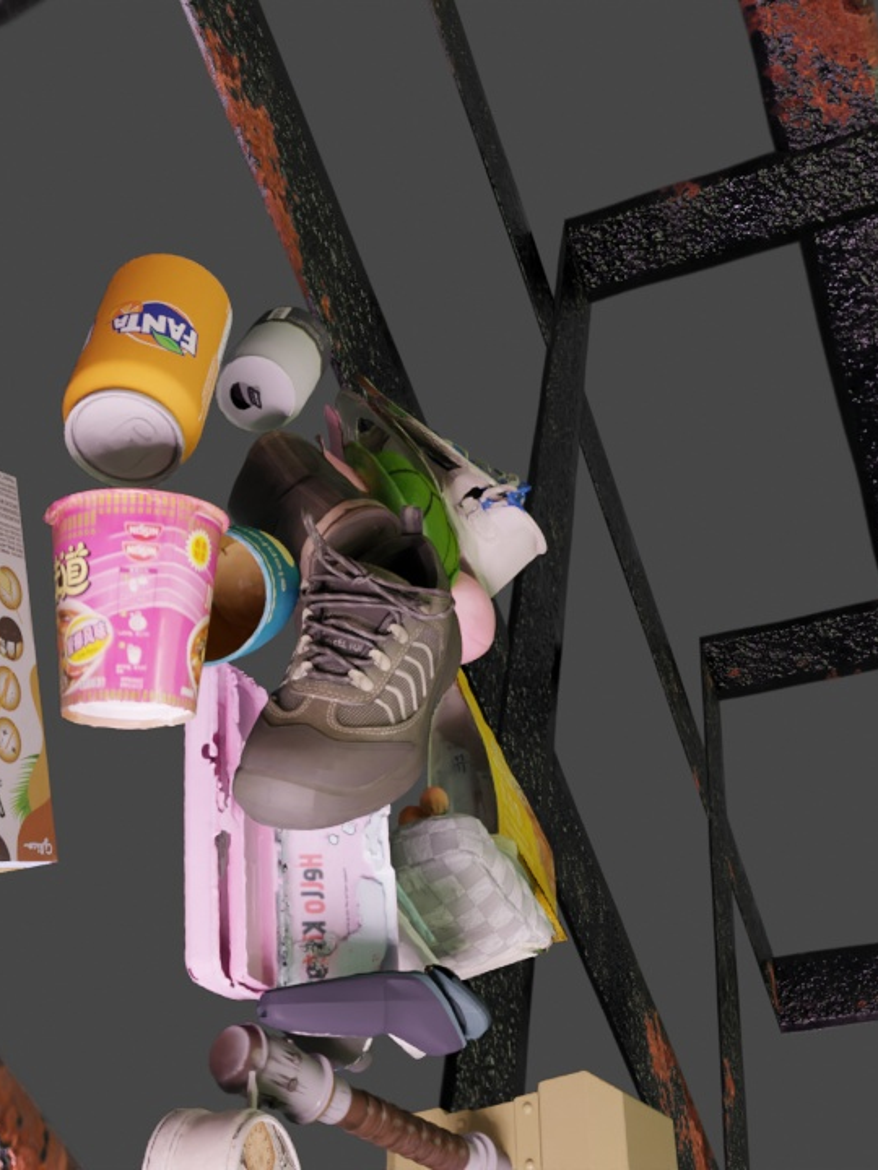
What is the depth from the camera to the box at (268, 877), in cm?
90.9
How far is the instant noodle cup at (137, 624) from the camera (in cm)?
78.1
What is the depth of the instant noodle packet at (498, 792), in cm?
134.5
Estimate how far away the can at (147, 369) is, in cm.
87.2
